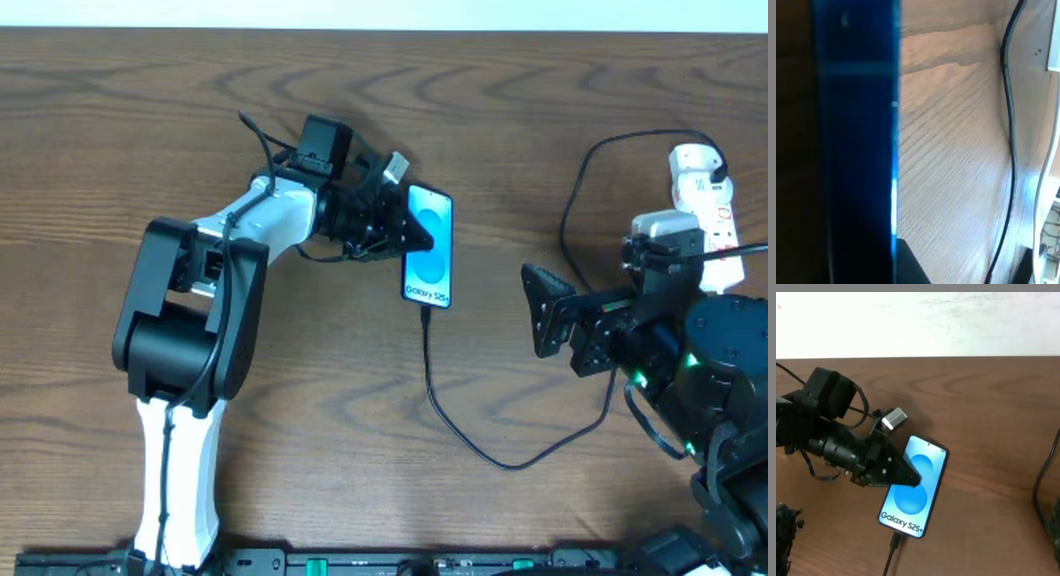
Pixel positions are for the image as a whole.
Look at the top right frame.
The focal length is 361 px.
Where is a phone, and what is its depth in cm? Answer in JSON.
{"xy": [855, 98], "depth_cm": 5.3}
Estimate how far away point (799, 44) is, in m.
0.092
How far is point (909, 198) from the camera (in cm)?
16.9
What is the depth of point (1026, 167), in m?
0.398
